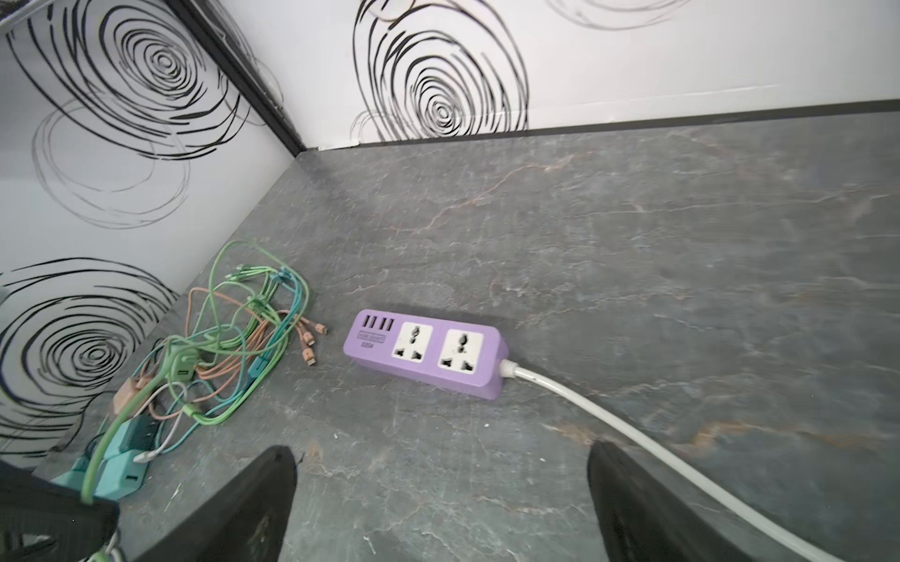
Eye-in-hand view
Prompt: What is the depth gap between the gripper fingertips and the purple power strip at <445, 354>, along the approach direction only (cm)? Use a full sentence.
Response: Only counting the approach direction, the purple power strip at <445, 354> is forward of the fingertip plane by 15.2 cm.

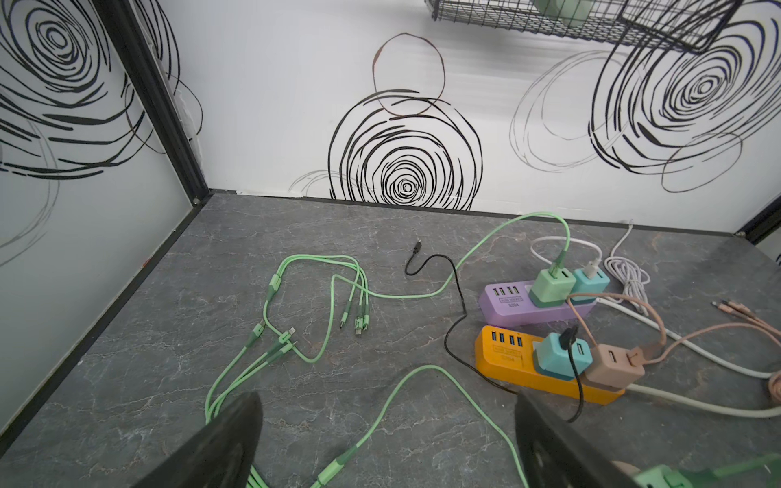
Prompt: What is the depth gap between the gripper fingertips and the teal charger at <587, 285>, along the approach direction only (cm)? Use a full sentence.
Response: Only counting the approach direction, the teal charger at <587, 285> is forward of the fingertip plane by 23.2 cm.

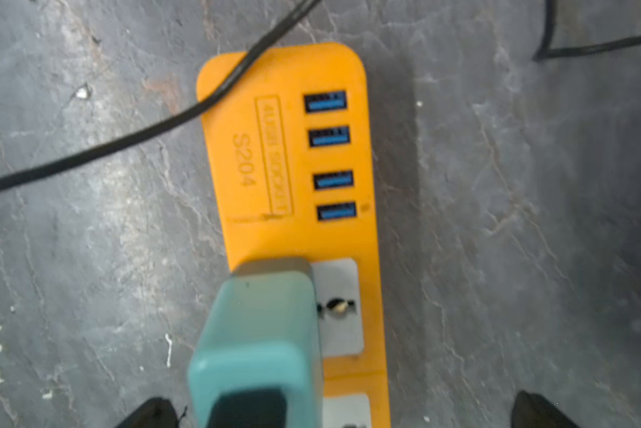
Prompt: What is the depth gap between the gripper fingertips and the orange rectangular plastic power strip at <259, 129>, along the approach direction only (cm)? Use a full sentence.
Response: Only counting the approach direction, the orange rectangular plastic power strip at <259, 129> is forward of the fingertip plane by 4.3 cm.

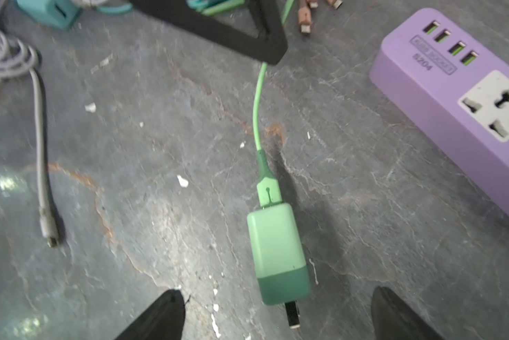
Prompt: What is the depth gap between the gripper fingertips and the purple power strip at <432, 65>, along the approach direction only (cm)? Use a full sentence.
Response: Only counting the approach direction, the purple power strip at <432, 65> is forward of the fingertip plane by 10.0 cm.

